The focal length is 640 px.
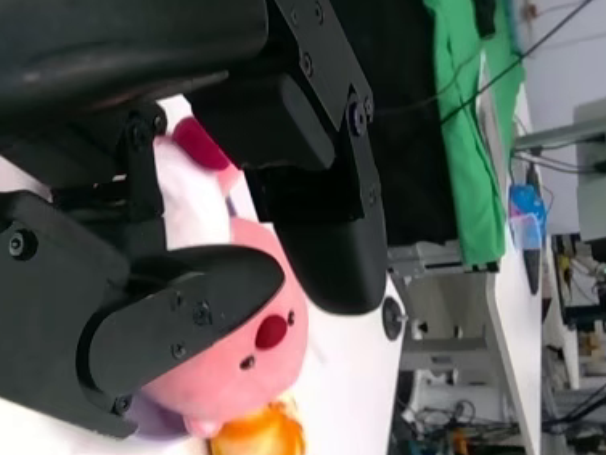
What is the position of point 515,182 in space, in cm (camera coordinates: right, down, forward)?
(50.9, -10.9, 154.9)

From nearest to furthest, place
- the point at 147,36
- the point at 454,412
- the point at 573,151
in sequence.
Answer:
the point at 147,36, the point at 573,151, the point at 454,412

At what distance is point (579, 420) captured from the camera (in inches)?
97.82

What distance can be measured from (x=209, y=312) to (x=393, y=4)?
0.835 metres

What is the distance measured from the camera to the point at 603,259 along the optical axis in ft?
8.197

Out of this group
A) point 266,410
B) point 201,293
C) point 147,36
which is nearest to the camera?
point 147,36

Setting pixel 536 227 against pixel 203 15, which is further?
pixel 536 227

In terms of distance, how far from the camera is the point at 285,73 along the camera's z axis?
0.118m

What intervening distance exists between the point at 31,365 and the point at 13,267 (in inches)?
0.56

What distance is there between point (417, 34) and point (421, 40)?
0.038 feet

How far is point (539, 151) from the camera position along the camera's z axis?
1605mm

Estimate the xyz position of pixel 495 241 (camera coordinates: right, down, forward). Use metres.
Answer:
(0.323, 0.024, 1.084)

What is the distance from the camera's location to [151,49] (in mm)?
73

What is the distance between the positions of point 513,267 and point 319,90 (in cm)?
137.1

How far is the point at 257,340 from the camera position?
0.357m

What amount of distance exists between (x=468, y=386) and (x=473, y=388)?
22 millimetres

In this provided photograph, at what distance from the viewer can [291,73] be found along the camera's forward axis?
0.390ft

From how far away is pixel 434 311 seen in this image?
117.09 inches

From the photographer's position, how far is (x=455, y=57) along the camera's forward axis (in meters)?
0.937

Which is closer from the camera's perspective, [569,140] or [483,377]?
[569,140]

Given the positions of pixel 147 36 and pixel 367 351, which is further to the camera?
pixel 367 351

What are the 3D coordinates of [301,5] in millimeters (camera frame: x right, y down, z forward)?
(0, -41, 117)

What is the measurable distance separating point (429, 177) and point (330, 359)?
464mm
